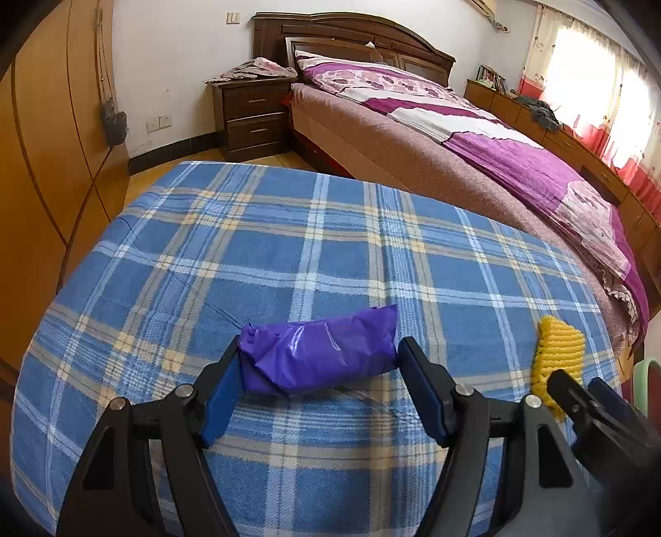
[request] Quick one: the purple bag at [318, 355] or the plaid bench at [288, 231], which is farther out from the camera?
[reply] The plaid bench
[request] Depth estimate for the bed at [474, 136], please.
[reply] 69.1 centimetres
